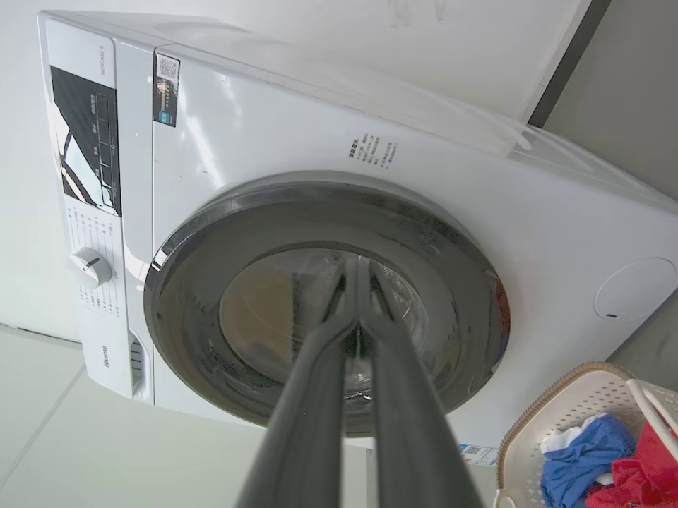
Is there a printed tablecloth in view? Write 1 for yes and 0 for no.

0

the depth at the dial (mm)?

about 469 millimetres

